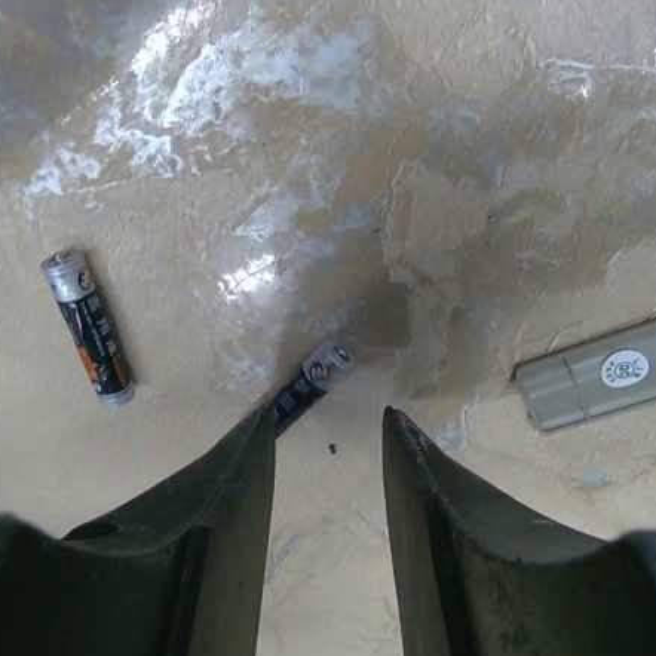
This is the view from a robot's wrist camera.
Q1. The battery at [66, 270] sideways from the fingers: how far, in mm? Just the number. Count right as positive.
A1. -62

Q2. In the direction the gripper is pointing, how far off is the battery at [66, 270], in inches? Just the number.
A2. 0.8

